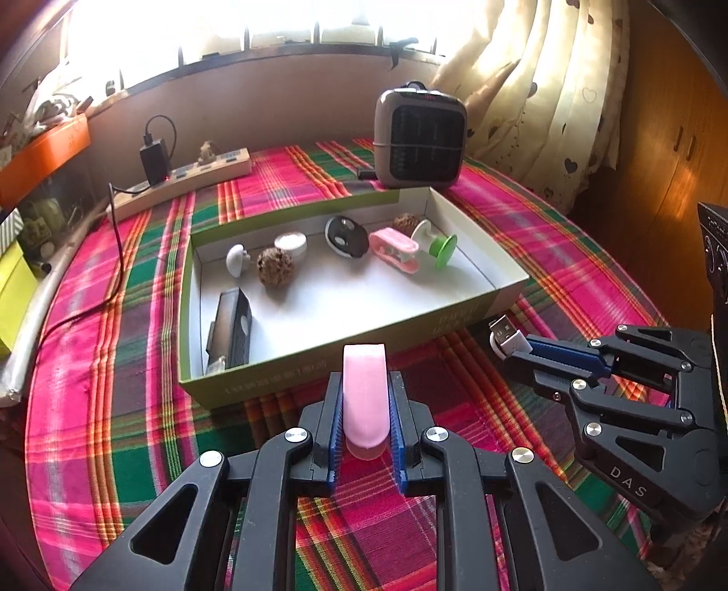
(1) For someone opposite the camera, to bring the power strip closer to the pink clip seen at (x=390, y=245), should I say move it to your left or right?
Solution: Left.
(2) To approach the power strip from the side facing the pink clip, do I come in from the left or right, in the camera view?
Solution: Right.
(3) Of the power strip and the pink clip, is the pink clip the one that isn't nearer the camera?
Solution: No.
(4) A robot ignoring depth compares the image sizes of the pink clip and the power strip. Would it underestimate or overestimate the true size of the pink clip relative to the power strip?
Solution: Overestimate.
